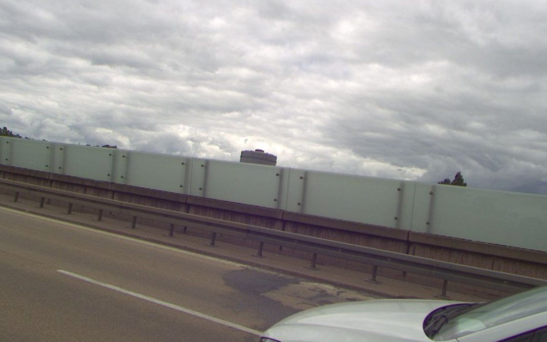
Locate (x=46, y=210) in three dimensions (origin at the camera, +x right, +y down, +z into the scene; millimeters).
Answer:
(-6863, 1140, 14818)

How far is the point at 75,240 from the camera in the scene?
10.2 meters

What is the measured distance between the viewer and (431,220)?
1033 centimetres

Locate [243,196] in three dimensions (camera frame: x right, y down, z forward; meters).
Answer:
(-0.78, 0.63, 12.75)

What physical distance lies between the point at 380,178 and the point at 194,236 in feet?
17.5

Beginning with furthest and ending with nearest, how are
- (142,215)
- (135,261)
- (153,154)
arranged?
(153,154), (142,215), (135,261)

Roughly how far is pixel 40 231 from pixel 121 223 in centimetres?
339

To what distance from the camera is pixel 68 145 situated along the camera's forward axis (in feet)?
52.6

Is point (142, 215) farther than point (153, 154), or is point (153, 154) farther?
point (153, 154)

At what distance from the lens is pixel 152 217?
12365 mm

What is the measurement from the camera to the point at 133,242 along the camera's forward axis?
11.0 meters

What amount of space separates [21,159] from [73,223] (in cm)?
609

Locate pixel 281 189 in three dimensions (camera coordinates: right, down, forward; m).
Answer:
(0.19, 0.44, 12.17)

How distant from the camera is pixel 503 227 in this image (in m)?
9.62

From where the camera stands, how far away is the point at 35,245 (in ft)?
29.3

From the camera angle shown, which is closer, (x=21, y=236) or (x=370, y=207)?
(x=21, y=236)

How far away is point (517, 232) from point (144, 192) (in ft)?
31.5

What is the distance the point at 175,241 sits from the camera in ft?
38.7

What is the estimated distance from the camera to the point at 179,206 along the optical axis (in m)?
13.7

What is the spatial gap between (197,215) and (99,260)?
5.08m

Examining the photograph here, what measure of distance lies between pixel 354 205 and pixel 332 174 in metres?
0.84

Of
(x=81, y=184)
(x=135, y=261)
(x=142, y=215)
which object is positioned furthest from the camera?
(x=81, y=184)

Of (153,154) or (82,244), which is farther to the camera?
(153,154)
